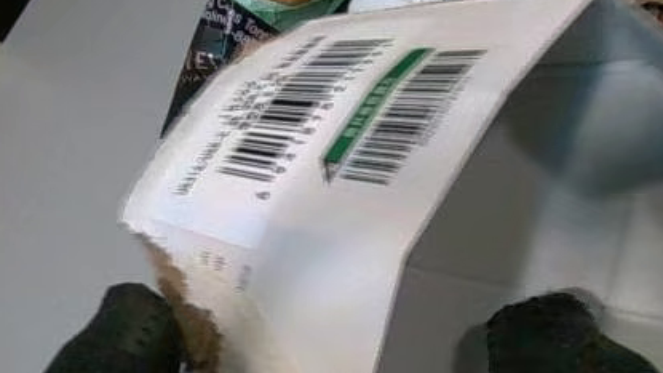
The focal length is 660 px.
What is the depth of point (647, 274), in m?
0.096
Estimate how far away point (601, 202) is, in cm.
10.6
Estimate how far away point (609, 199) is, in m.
0.105
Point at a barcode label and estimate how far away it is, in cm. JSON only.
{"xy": [403, 125], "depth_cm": 9.1}
